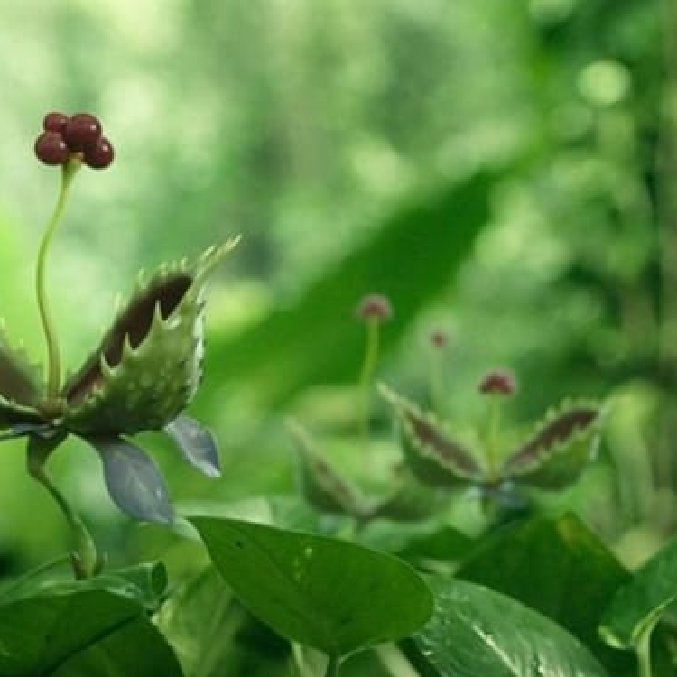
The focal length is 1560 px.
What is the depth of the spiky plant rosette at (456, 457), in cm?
48.5
